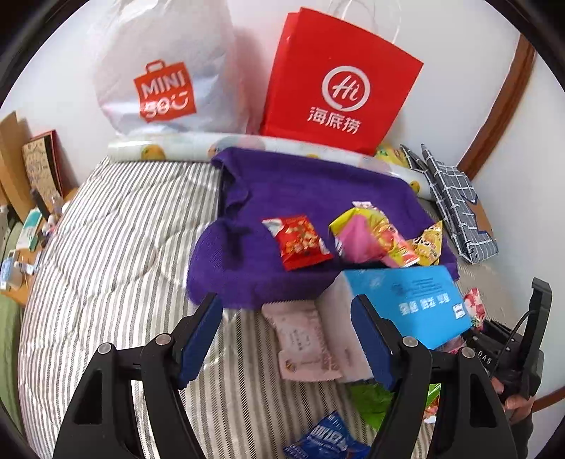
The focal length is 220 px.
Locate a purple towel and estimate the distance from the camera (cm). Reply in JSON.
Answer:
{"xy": [304, 191], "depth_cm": 31.0}

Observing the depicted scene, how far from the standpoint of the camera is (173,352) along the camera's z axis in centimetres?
6.5

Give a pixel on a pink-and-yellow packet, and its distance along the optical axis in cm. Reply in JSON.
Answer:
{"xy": [367, 237], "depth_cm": 19.8}

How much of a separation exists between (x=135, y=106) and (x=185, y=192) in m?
0.17

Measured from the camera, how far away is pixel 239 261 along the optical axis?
20.3 cm

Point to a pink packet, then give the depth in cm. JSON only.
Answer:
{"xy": [305, 339], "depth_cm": 15.8}

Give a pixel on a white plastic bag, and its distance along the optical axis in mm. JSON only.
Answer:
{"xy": [166, 71], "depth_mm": 190}

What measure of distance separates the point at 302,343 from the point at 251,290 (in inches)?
2.28

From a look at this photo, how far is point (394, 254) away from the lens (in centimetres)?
23.1

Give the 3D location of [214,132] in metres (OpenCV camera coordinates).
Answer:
(-0.110, -0.165, 0.290)

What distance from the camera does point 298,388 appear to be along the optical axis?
14.6 cm

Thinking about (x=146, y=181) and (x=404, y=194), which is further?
(x=404, y=194)

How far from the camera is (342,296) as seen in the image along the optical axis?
165mm

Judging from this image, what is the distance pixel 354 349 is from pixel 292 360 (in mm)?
47

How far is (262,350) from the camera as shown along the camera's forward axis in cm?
16.2

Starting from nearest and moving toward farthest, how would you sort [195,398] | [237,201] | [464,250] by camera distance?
[195,398] < [237,201] < [464,250]

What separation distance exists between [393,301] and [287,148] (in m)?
0.26

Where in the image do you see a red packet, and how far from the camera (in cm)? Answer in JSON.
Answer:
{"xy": [300, 242], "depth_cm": 21.4}

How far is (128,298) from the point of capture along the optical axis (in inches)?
6.02

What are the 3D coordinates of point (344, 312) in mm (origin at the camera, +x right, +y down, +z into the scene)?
(46, 56, 159)

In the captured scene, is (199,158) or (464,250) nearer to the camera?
(199,158)

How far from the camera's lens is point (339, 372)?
15.1 cm
